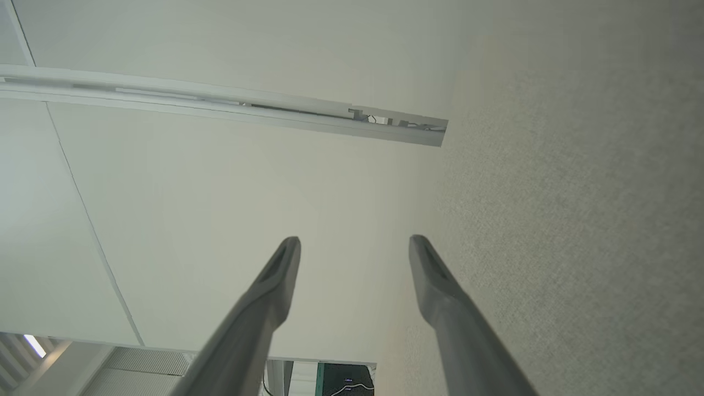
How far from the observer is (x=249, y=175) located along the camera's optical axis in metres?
0.740

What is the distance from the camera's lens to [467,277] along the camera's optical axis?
0.269 metres

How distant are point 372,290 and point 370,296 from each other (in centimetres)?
2.8

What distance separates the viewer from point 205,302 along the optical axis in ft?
3.135

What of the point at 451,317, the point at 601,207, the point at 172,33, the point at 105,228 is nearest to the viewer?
the point at 451,317

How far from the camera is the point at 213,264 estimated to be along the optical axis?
0.880 meters

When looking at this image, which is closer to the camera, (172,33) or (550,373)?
(550,373)

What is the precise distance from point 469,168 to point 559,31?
0.474 ft

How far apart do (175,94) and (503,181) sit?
740 mm

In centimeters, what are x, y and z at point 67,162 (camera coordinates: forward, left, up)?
(71.0, 77.2, 15.5)

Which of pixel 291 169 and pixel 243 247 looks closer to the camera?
pixel 291 169

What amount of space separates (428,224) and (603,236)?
288mm

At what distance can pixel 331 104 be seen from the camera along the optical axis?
2.155ft

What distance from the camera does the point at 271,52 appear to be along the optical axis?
60.2 cm

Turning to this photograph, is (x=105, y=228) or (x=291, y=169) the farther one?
(x=105, y=228)

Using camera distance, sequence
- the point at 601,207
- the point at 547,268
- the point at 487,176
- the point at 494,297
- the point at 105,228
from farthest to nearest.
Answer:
the point at 105,228 → the point at 487,176 → the point at 494,297 → the point at 547,268 → the point at 601,207

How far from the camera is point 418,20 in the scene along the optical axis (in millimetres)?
569

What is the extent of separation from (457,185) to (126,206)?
904 mm

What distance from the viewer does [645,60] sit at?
0.128 meters

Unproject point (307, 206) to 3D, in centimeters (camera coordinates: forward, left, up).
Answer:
(78.2, 12.7, 3.7)

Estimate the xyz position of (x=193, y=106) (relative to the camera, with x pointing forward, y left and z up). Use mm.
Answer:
(655, 384, 275)

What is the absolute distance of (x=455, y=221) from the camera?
1.056ft

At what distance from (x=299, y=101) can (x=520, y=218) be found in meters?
0.587
